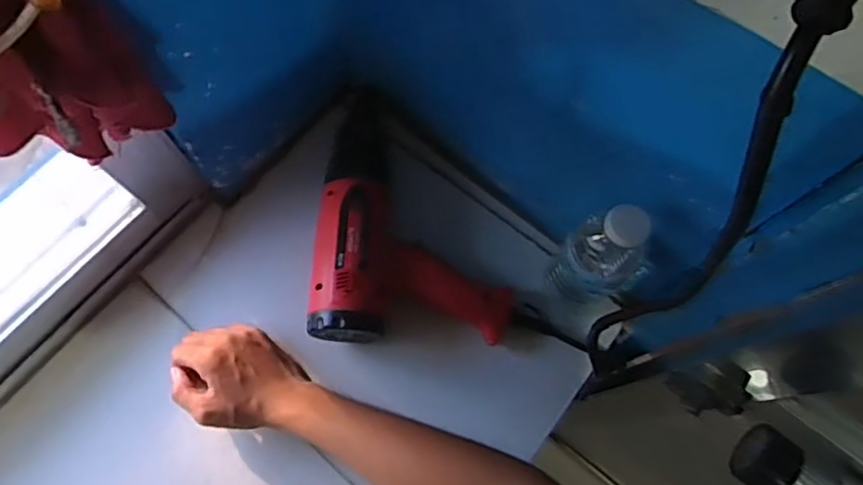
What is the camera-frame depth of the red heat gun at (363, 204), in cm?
65.4
